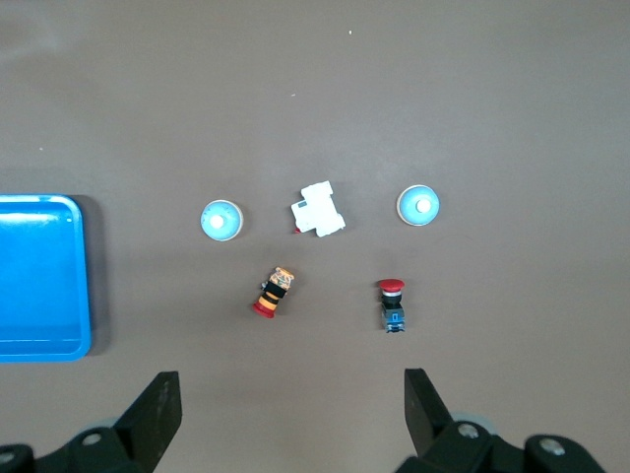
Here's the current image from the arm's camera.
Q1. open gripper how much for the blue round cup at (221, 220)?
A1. roughly 61mm

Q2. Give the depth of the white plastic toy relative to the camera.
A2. I'd estimate 572mm.

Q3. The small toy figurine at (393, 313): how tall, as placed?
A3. I'd say 38mm.

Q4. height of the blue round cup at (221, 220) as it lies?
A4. It's 41mm tall.

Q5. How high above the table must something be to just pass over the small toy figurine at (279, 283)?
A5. Its top is 32mm up.

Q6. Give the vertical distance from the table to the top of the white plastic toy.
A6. It reaches 33mm.

